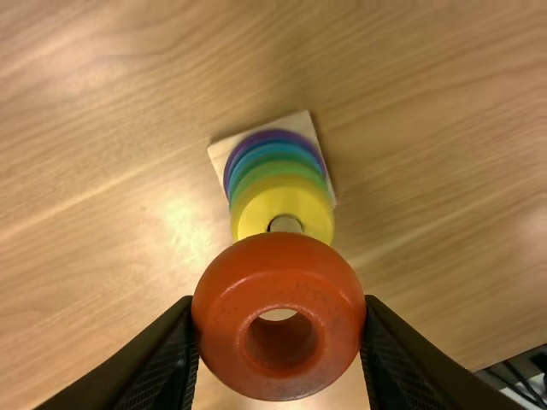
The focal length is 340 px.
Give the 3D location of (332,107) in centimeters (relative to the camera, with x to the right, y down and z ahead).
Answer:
(4.6, -7.9, 27.5)

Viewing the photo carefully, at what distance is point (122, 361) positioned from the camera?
61 millimetres

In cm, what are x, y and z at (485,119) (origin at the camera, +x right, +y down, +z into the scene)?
(18.1, -7.3, 28.7)

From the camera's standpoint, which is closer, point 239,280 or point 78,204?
point 239,280

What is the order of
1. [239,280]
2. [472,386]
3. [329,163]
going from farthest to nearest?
1. [329,163]
2. [239,280]
3. [472,386]

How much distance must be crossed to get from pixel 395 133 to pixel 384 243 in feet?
0.33

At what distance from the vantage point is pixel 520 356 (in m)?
0.36

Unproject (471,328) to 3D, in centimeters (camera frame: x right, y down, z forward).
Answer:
(20.4, 13.1, 34.6)

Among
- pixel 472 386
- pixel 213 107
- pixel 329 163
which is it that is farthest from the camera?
pixel 329 163

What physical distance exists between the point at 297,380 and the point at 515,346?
38.3 centimetres

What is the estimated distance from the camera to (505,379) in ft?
1.21

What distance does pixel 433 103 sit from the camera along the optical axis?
0.919ft

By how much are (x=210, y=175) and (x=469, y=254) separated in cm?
25.7

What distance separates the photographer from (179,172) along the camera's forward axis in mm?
280

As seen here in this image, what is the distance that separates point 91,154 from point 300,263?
25.0 cm

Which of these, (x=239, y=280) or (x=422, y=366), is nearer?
(x=422, y=366)

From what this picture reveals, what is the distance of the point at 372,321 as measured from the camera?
86mm

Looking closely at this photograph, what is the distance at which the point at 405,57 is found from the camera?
0.27m

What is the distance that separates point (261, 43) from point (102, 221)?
0.20 m

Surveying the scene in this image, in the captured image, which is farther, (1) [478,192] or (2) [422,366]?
(1) [478,192]

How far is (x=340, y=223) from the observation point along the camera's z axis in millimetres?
303

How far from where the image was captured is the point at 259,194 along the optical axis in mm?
149

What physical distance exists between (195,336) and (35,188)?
0.867 ft
